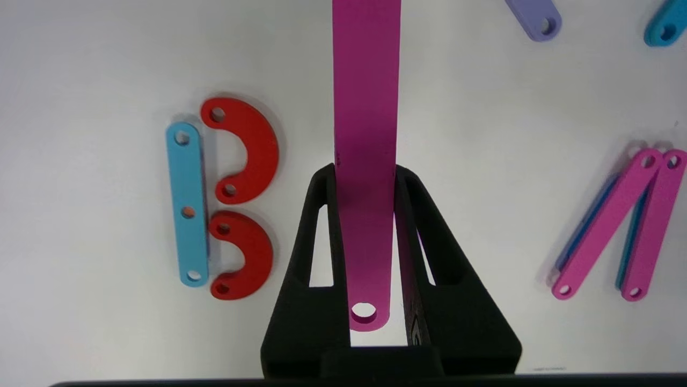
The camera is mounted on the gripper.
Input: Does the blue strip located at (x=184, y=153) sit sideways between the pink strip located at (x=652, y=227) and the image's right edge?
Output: No.
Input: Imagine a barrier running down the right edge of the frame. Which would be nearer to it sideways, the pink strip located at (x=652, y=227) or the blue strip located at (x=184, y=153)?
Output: The pink strip.
